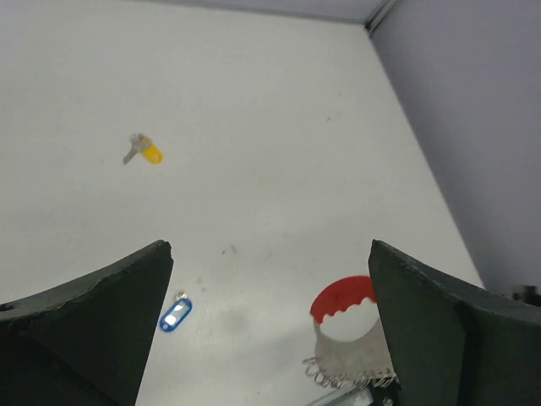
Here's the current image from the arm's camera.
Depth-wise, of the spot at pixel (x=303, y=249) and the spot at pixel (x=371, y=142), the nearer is the spot at pixel (x=303, y=249).
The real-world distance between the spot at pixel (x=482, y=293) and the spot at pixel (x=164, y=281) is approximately 114 millimetres.
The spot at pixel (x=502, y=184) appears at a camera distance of 657 millimetres.
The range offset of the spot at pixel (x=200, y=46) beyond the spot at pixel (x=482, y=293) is 508 millimetres.
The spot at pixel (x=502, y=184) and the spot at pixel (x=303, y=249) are 445 millimetres apart.
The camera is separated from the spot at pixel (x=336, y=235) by 567 millimetres.
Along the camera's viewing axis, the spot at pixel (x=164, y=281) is 140 millimetres out.
